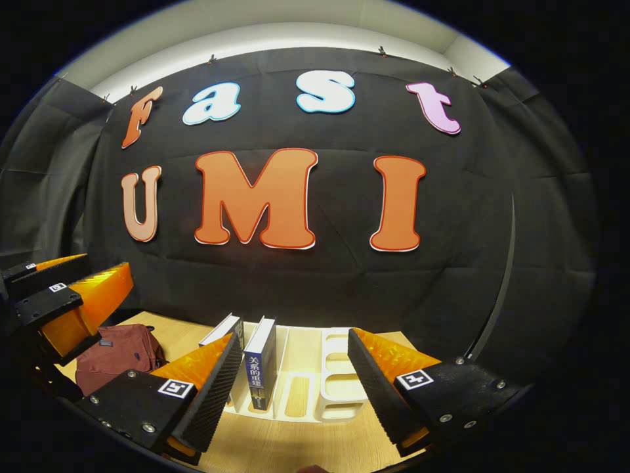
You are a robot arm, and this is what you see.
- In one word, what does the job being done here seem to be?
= Organizing
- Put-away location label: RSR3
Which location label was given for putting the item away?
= The put-away location label is RSR3.
- Tell me the distance from the camera to point (424, 165). (in mm)
= 493
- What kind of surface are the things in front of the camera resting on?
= They are on a light wood-colored table.
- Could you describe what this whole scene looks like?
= Through a wide fisheye lens, black and orange grippers reach toward a table with a pale organizer, a couple of upright books and a dark red fabric item. Behind it hangs a black cloth decorated with large colorful letters spelling "Fast UMI".
